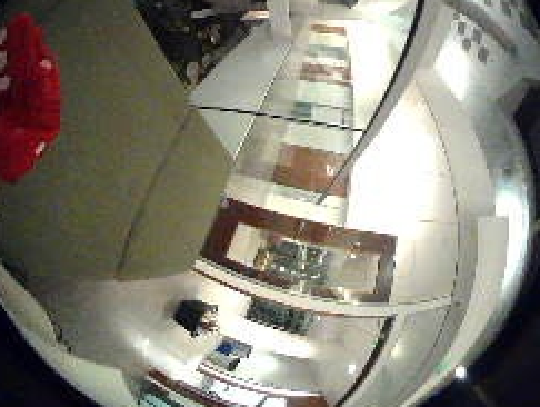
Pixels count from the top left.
Q1. For the log: distance between point 243,159 and point 176,256? In m, please.
A1. Roughly 1.8 metres.

Q2. Depth of point 247,72 from the viewer? In m, please.
A2. It's 2.6 metres away.

Q3. How far off is point 347,279 from whoever took this picture? In m, please.
A3. Its depth is about 1.8 metres.

